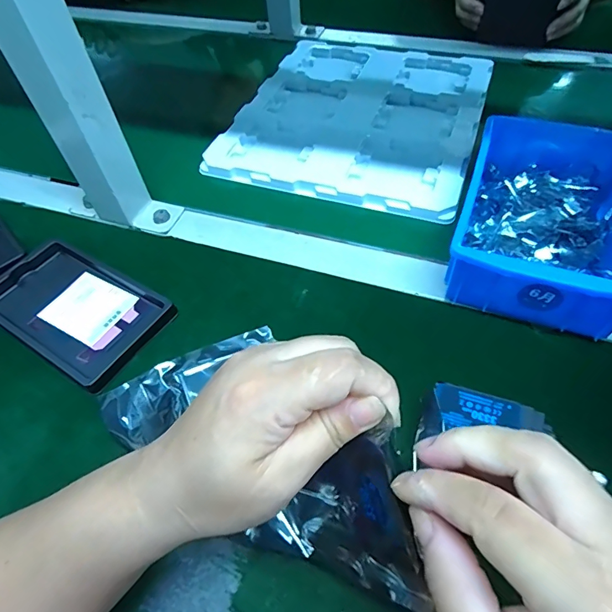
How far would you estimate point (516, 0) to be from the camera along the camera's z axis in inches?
23.20

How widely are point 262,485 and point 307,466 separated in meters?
0.02

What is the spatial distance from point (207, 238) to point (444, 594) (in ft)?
1.14

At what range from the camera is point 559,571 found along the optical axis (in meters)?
0.12

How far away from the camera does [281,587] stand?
0.24m

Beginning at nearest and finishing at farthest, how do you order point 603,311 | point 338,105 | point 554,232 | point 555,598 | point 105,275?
point 555,598
point 603,311
point 554,232
point 105,275
point 338,105

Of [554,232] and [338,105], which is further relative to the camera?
[338,105]

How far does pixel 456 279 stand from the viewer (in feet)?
1.08

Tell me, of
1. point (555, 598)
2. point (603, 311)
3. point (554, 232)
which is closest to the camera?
point (555, 598)

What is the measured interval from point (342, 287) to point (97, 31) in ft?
2.52

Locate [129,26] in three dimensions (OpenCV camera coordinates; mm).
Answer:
(-321, -508, 782)

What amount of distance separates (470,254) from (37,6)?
1.145ft

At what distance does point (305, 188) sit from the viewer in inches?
17.74

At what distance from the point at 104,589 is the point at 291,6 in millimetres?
769

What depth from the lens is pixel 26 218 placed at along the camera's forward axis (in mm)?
459

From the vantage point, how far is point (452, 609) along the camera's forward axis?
0.473ft

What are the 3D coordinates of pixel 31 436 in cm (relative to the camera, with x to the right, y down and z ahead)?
(-19.2, 9.1, 30.0)

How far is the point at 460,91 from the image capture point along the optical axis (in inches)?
21.84

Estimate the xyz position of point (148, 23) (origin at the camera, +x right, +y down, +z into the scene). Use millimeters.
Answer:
(-279, -501, 762)

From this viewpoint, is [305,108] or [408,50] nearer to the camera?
[305,108]

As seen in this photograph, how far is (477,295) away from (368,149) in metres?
0.24

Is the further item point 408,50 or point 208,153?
point 408,50

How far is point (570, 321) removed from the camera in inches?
12.51
